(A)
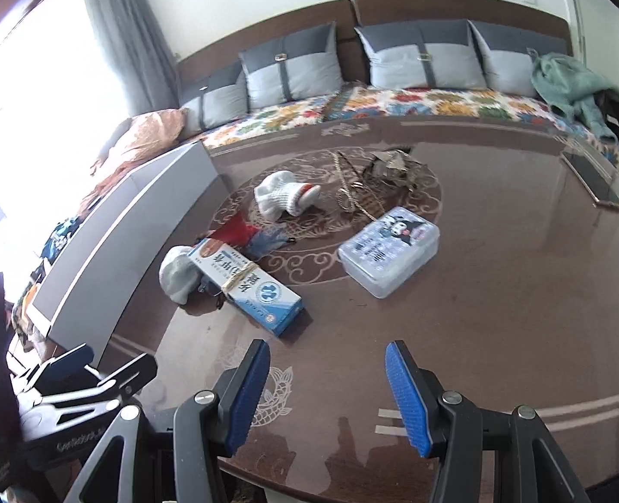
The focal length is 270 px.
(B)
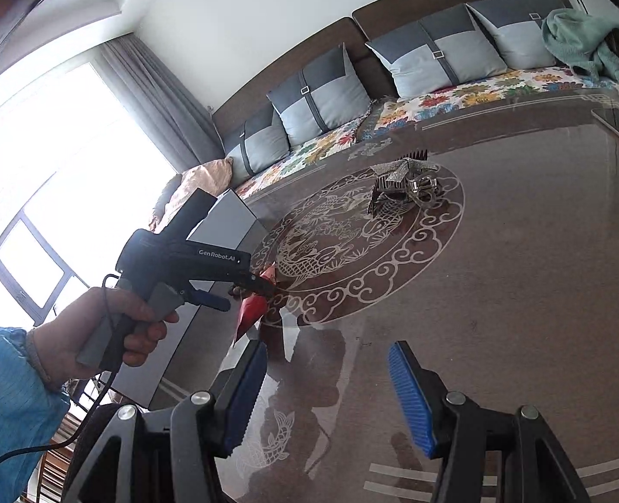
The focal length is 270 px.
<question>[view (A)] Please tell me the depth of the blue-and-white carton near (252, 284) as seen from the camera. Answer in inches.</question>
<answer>9.9 inches</answer>
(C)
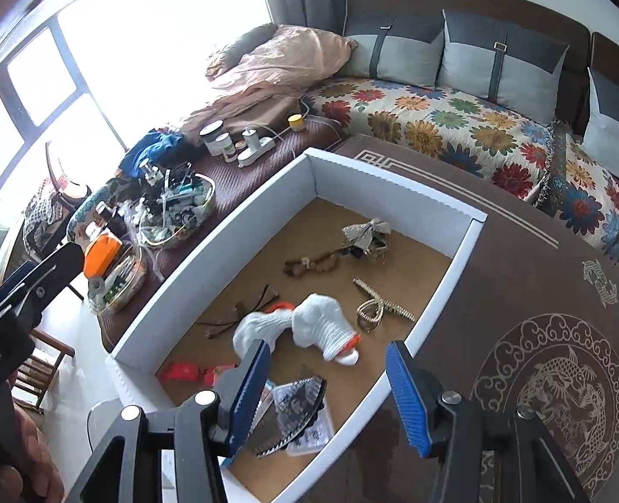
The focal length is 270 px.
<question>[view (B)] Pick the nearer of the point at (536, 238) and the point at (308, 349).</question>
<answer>the point at (536, 238)</answer>
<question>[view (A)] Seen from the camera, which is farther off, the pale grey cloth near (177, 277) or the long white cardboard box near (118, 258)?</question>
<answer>the long white cardboard box</answer>
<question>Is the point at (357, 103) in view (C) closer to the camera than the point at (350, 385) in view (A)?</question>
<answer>no</answer>
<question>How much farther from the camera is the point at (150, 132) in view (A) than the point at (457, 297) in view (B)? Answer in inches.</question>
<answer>43.4 inches</answer>
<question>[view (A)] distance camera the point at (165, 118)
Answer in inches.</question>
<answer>53.4 inches</answer>
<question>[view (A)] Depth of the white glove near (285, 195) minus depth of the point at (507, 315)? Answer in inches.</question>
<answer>6.4 inches</answer>
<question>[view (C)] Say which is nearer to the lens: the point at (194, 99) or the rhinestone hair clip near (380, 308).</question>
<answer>the rhinestone hair clip near (380, 308)</answer>
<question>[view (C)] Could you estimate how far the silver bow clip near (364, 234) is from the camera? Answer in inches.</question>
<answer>14.4 inches</answer>
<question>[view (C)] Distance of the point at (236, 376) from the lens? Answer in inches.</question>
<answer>3.5 inches</answer>
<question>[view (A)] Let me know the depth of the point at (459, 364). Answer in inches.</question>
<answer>6.8 inches</answer>
